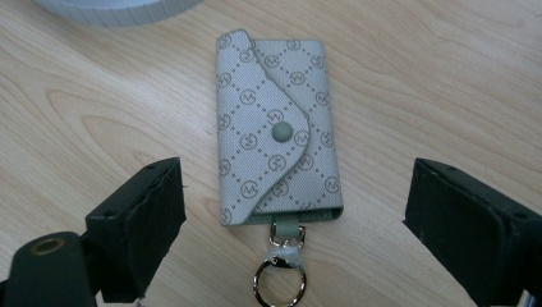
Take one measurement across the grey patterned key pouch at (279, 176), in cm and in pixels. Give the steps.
Actual size ≈ 12.6 cm
Edge pixels: (275, 40), (283, 266)
Size in pixels = √((283 - 275)² + (266 - 40)²) = 226 px
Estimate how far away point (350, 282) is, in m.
0.147
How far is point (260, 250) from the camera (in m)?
0.149
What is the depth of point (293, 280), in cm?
14.6
